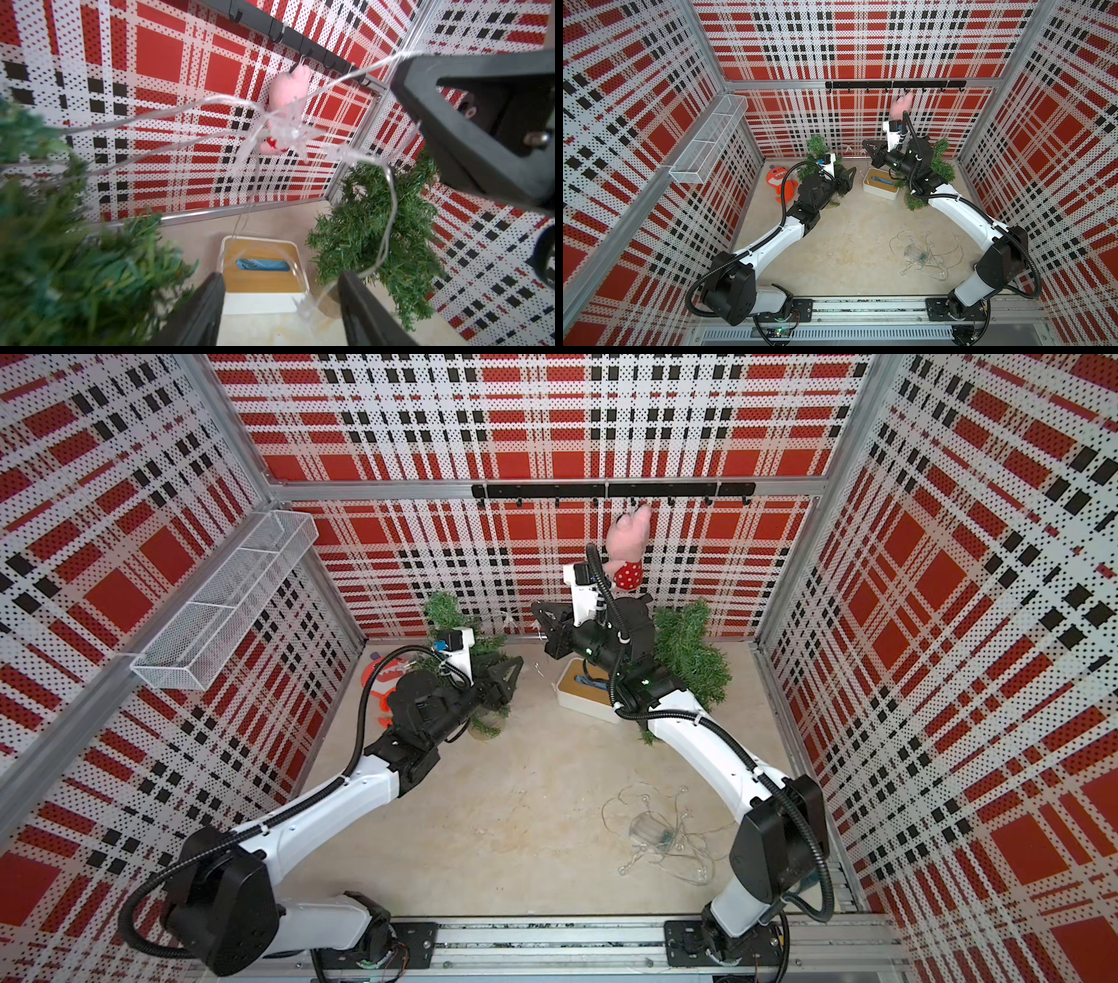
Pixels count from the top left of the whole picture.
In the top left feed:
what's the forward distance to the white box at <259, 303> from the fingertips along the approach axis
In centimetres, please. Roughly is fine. Roughly 16 centimetres ahead of the tips.
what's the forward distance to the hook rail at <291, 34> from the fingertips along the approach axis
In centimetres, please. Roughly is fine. Roughly 41 centimetres ahead of the tips.
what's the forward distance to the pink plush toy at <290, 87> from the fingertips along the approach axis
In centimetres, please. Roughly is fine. Roughly 37 centimetres ahead of the tips.
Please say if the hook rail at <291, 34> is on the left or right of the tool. For the hook rail at <291, 34>, it's right.
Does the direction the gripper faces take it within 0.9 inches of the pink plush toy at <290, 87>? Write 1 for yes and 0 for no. 0
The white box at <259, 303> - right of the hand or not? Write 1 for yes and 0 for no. 0
